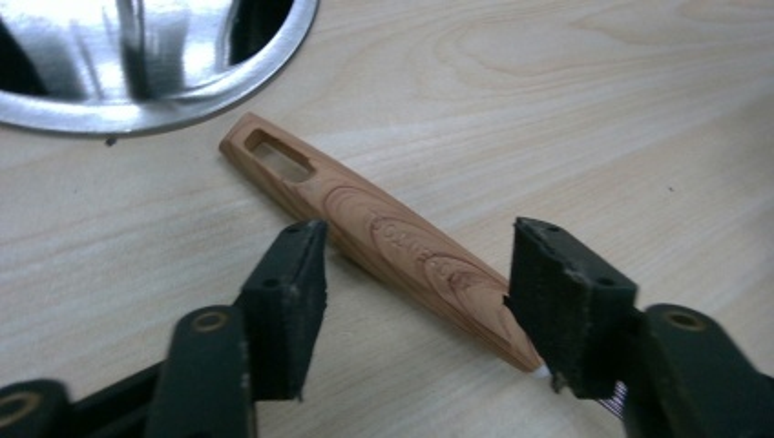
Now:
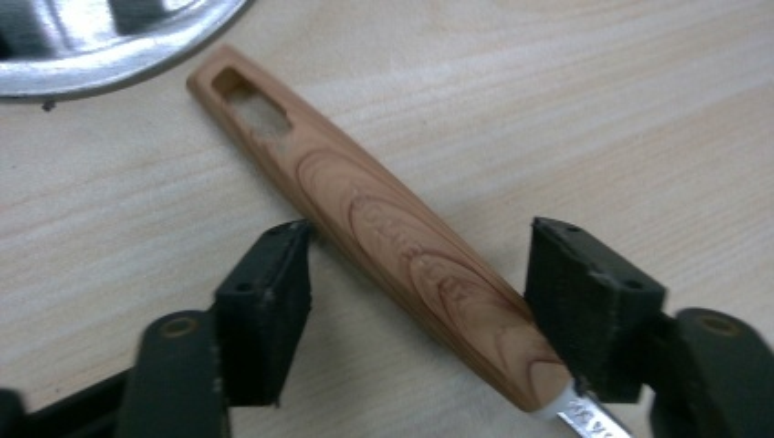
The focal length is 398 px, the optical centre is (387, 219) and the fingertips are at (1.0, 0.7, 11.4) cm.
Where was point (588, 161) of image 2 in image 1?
[538, 197]
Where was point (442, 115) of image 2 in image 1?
[430, 160]
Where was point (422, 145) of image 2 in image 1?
[416, 182]
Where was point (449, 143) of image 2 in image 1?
[436, 181]
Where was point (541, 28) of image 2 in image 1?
[495, 100]
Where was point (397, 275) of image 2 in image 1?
[414, 275]
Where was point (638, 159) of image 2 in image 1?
[572, 196]
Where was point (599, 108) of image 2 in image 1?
[542, 158]
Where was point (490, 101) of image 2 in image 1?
[464, 150]
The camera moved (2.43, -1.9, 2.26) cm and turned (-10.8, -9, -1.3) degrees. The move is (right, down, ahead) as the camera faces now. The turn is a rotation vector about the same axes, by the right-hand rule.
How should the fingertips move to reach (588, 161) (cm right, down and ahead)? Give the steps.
Match in image 1: (538, 197)
Lens distortion: small
Corrected for the turn = (538, 197) rotated by (10.8, 9, 1.3) degrees = (622, 120)
Disparity in y = 120 - 161 = -41 px
Pixels from centre = 120 - 219 = -99 px
Depth = (focal length * move down - pixels from centre * move ahead) / disparity = (398 * (-1.9) - (-99) * 2.26) / (-41) = (-756.2 - (-223.74)) / (-41) = -532.46 / (-41) = 13.0 cm
Right of the camera = (x - centre x) * depth / focal length = (588 - 387) * 13.0 / 398 = 6.6 cm
Down from the camera = (y - centre y) * depth / focal length = (161 - 219) * 13.0 / 398 = -1.9 cm
Offset = (right, down, depth) - fingertips = (6.6, -1.9, 13.0) - (1.0, 0.7, 11.4) = (5.6, -2.6, 1.6) cm
Would closing now pinch that exact spot? no
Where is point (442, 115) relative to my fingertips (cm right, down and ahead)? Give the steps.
Match in image 1: (430, 160)
Lens distortion: small
Corrected for the turn = (430, 160) rotated by (10.8, 9, 1.3) degrees = (501, 79)
Disparity in x = 501 - 442 = 59 px
Pixels from centre = 501 - 387 = 114 px
Depth = (focal length * move right - pixels from centre * move ahead) / disparity = (398 * 2.43 - 114 * 2.26) / 59 = (967.14 - 257.64) / 59 = 709.5 / 59 = 12.0 cm
Right of the camera = (x - centre x) * depth / focal length = (442 - 387) * 12.0 / 398 = 1.7 cm
Down from the camera = (y - centre y) * depth / focal length = (115 - 219) * 12.0 / 398 = -3.1 cm
Offset = (right, down, depth) - fingertips = (1.7, -3.1, 12.0) - (1.0, 0.7, 11.4) = (0.7, -3.8, 0.6) cm
Would closing now pinch that exact spot? no
